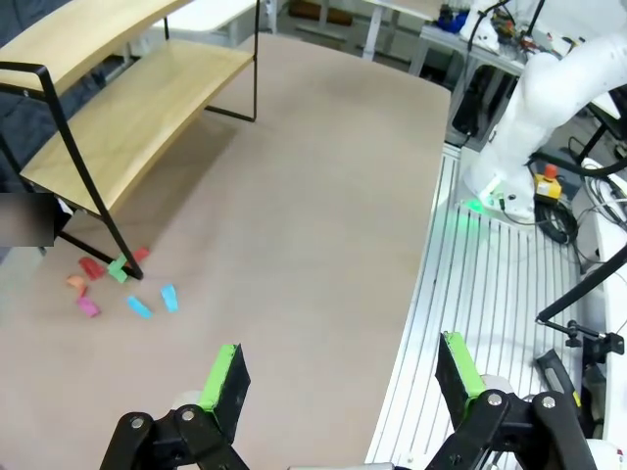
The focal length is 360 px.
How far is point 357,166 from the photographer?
67.6cm

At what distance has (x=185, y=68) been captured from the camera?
533 mm

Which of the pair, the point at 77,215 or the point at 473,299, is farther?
the point at 473,299

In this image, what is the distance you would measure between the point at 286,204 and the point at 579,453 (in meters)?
0.570

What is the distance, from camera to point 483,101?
7.103ft

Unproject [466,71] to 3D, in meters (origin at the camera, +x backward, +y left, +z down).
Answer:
(-1.699, -0.829, -0.936)

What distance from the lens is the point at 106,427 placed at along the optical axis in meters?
0.373

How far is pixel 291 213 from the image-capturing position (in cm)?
59.6

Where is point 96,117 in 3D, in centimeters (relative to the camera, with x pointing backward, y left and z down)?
(-45.1, 33.8, -18.9)

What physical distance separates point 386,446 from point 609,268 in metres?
0.473

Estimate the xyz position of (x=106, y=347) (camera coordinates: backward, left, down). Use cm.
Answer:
(-43.3, 30.1, 15.2)

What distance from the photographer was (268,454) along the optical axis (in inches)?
15.52

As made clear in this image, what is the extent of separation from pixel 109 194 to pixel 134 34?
0.633ft

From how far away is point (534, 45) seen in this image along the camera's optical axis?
166.7 cm

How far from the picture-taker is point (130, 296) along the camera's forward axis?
0.478 metres

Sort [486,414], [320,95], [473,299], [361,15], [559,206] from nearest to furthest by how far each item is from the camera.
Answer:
[486,414]
[473,299]
[320,95]
[559,206]
[361,15]

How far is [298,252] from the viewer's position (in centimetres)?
55.8

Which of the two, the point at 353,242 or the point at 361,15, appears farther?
the point at 361,15

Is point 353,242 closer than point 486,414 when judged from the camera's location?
No

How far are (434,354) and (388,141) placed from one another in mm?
450

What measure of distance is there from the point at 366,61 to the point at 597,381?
1.034 metres

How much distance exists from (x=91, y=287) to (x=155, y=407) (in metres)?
0.216

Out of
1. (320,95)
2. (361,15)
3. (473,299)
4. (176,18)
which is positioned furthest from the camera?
(361,15)
